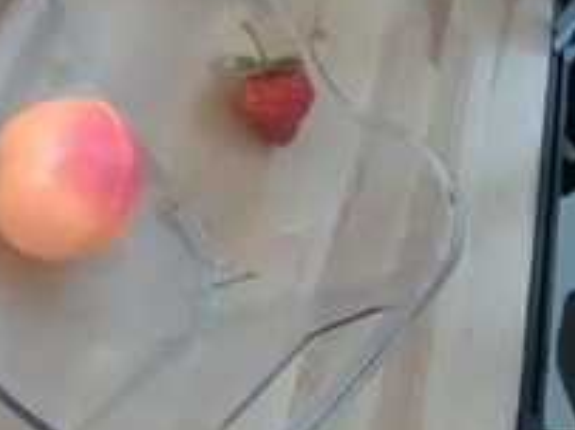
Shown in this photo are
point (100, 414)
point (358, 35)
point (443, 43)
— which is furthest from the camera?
point (443, 43)

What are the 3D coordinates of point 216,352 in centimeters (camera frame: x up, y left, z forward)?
(-5.3, 2.9, 35.8)

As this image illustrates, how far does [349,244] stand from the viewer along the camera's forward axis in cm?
43.4

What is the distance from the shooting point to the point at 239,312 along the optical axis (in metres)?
0.372

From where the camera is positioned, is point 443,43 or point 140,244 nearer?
point 140,244

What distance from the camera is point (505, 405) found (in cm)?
48.5

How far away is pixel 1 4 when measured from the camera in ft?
1.084

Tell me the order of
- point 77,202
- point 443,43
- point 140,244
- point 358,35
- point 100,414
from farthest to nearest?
point 443,43
point 358,35
point 140,244
point 100,414
point 77,202

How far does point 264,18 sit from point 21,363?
0.711 feet

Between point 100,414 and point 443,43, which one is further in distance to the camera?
point 443,43

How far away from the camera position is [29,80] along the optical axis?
1.084 ft

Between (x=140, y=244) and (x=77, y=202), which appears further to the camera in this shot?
(x=140, y=244)

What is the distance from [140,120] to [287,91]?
69 mm

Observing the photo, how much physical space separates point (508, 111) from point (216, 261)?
0.276 meters

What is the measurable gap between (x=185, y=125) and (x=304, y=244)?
0.252 feet

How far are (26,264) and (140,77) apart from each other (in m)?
0.101

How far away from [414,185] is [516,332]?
0.324ft

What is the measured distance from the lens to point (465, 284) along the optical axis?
0.491 m

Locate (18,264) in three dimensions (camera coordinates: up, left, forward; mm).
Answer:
(-17, 92, 306)

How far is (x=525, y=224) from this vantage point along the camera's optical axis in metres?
0.553

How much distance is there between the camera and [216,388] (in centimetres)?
35.3

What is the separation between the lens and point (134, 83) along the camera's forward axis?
368mm

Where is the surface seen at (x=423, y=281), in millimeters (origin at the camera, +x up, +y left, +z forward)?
(-32, -64, 465)
